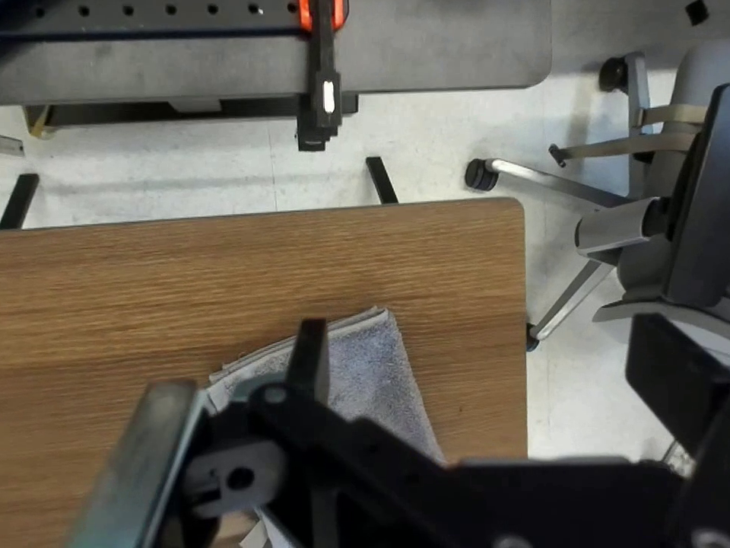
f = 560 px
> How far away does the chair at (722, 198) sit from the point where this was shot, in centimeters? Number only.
60
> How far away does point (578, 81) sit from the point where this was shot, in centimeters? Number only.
125
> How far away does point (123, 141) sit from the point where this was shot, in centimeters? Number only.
111
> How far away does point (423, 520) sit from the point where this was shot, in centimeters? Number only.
7
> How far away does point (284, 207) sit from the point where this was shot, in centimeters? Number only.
118
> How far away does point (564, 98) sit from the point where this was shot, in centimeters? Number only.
125
